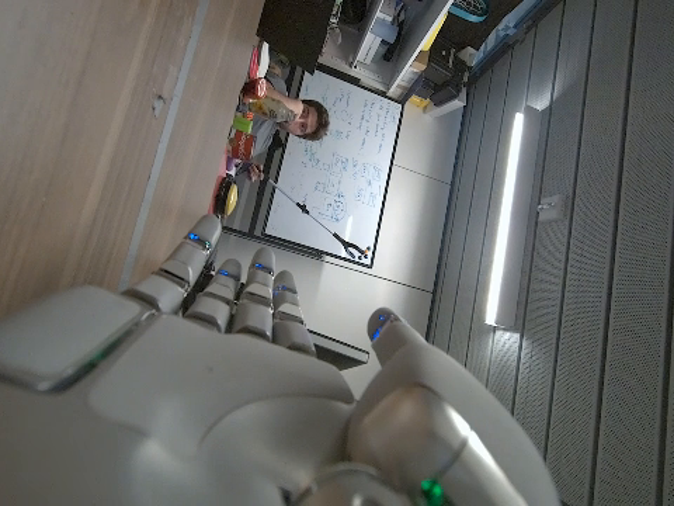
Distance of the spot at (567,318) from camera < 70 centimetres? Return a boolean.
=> false
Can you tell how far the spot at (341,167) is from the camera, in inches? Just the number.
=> 87.7
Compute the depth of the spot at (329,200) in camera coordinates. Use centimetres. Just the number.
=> 217.9
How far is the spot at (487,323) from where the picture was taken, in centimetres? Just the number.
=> 199.6
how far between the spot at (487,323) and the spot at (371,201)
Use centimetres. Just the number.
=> 105.0
